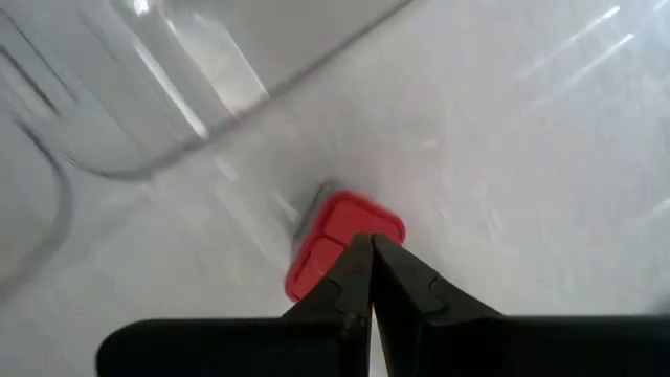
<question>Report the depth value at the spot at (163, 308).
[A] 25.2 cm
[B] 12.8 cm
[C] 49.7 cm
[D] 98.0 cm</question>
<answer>A</answer>
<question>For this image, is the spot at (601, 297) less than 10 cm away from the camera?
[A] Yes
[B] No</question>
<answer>B</answer>
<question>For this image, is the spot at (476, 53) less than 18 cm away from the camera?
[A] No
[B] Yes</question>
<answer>A</answer>
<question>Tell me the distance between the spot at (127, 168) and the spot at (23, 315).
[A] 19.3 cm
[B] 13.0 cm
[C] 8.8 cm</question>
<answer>B</answer>
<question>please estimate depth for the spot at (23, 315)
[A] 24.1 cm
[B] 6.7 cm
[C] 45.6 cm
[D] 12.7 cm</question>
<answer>A</answer>
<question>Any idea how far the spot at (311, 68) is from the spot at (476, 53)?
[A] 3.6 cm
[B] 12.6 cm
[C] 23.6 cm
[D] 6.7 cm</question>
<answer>B</answer>
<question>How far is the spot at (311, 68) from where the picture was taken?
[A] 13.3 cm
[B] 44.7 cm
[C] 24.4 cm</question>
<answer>C</answer>
